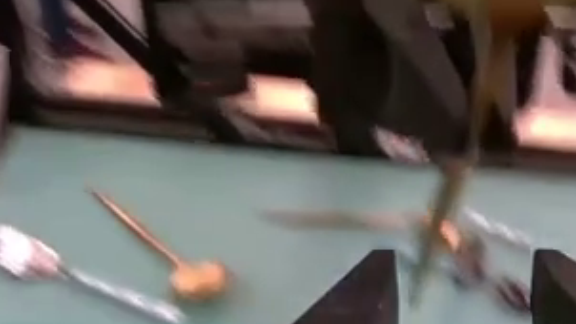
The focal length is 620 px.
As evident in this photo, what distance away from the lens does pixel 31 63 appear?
0.707m

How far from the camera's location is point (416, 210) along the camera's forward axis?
66.0 cm

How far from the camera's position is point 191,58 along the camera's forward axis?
227mm

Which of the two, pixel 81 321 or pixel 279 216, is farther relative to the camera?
pixel 279 216

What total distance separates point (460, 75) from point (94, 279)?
0.439 meters

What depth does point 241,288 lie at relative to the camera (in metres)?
0.549

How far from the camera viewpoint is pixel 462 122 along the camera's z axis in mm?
184

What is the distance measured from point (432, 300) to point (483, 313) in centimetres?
4.8

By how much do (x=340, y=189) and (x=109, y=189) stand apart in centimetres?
23.1

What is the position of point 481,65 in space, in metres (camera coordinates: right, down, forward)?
(0.057, -0.028, 0.177)

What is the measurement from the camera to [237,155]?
72.6cm

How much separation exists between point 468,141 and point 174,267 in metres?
0.423

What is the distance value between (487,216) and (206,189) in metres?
0.299

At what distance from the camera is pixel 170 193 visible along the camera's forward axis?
656 mm

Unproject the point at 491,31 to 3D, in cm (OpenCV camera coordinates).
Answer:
(5.8, -3.8, 17.3)

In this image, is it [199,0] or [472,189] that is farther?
[472,189]

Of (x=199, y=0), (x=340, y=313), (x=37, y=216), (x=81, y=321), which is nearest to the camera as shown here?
(x=340, y=313)

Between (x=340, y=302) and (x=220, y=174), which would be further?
(x=220, y=174)

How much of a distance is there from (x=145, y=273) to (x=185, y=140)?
0.713 feet

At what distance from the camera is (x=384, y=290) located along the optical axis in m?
0.086

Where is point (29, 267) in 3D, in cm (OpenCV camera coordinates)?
(-20.4, 8.6, 54.6)

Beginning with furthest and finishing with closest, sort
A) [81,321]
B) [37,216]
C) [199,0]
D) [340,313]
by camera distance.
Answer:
[37,216], [81,321], [199,0], [340,313]

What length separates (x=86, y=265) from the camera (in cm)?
56.4
